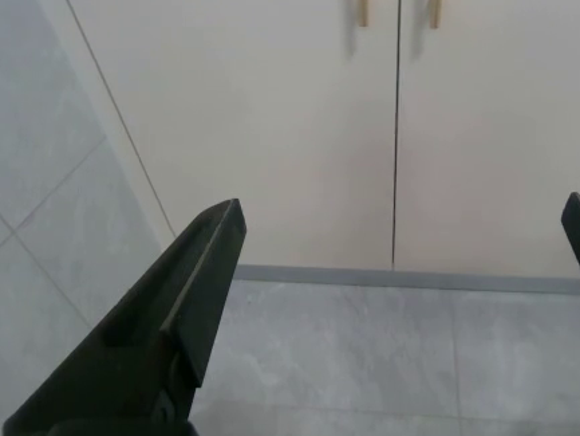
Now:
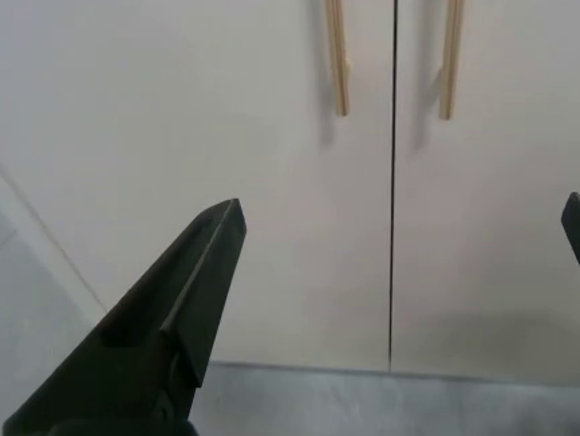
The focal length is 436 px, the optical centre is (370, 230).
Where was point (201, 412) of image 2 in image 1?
[236, 313]
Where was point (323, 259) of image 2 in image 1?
[344, 151]
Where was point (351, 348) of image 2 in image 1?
[363, 241]
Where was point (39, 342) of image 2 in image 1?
[125, 224]
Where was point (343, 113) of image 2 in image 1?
[364, 24]
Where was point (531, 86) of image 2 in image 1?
[488, 2]
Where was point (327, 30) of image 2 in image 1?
out of view
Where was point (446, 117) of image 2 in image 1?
[435, 24]
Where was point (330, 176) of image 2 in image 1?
[352, 76]
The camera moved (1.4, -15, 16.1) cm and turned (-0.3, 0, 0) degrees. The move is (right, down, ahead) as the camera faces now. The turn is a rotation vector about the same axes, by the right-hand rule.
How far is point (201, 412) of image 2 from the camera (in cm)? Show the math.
Match in image 1: (236, 313)
Lens distortion: small
With the camera's turn undone = (236, 313) rotated by (0.3, 0, 0) degrees = (236, 311)
Disparity in y = 311 - 412 = -101 px
Pixels from centre = 311 - 230 = 81 px
Depth = (focal length · move down - pixels from centre · move ahead) / disparity = (436 · (-15) - 81 · 16.1) / (-101) = (-6540 - 1304.1) / (-101) = -7844.1 / (-101) = 77.7 cm
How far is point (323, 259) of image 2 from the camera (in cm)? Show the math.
Match in image 1: (344, 151)
Lens distortion: small
With the camera's turn undone = (344, 151) rotated by (0.3, 0, 0) degrees = (344, 149)
Disparity in y = 149 - 259 = -110 px
Pixels from centre = 149 - 230 = -81 px
Depth = (focal length · move down - pixels from centre · move ahead) / disparity = (436 · (-15) - (-81) · 16.1) / (-110) = (-6540 - (-1304.1)) / (-110) = -5235.9 / (-110) = 47.6 cm
